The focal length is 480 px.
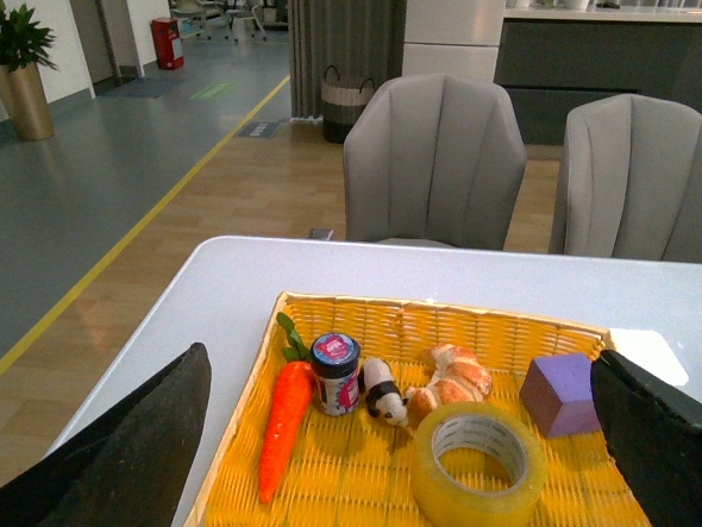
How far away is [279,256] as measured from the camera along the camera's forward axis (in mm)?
808

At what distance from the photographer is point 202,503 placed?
358 millimetres

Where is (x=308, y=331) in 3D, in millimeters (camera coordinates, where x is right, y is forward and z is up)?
(-51, 573, -82)

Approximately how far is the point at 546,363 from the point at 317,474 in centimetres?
25.4

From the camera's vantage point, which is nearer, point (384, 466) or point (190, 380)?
point (190, 380)

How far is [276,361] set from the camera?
1.657 ft

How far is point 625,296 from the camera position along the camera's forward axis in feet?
2.329

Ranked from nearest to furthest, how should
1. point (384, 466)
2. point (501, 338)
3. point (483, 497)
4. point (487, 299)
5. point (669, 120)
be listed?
point (483, 497), point (384, 466), point (501, 338), point (487, 299), point (669, 120)

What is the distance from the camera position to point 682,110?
0.972 metres

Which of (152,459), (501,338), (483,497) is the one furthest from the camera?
(501,338)

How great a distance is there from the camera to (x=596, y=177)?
980mm

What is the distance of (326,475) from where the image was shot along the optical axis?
1.454ft

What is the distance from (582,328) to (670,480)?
0.514m

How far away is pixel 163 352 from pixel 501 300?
474 millimetres

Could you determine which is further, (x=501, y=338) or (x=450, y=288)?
(x=450, y=288)

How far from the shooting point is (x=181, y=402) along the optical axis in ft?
0.280

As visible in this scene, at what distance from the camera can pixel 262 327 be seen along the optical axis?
646 millimetres

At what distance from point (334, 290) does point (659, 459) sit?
2.117 ft

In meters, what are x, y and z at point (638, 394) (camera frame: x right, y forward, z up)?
(0.051, 0.084, -0.023)

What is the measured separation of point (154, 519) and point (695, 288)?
86.6 centimetres

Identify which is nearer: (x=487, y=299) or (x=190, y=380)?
(x=190, y=380)

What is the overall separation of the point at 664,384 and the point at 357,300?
48.0 cm

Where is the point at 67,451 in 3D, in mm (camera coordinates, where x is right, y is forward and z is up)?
(-41, 68, -27)
